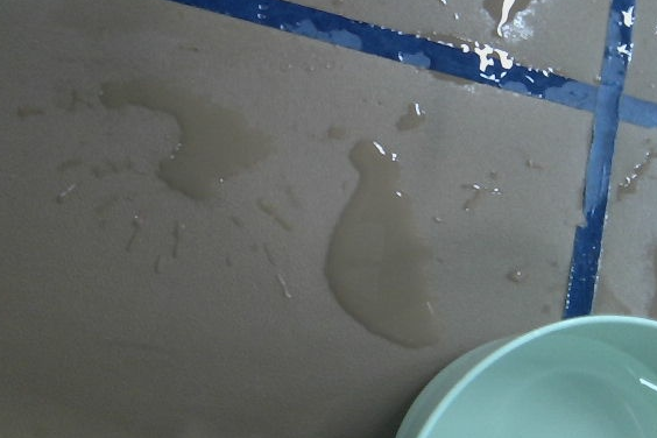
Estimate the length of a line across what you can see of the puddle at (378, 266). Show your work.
True size ≈ 6.5 cm
Edge pixels: (366, 140), (385, 337)
Size in the image = √((385 − 366)² + (337 − 140)²) = 198 px
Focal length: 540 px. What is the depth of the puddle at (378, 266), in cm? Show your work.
Depth = focal length × true size ÷ size in the image = 540 × 6.5 ÷ 198 = 17.7 cm
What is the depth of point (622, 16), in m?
0.199
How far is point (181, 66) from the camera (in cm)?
17.1
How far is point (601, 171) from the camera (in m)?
0.192
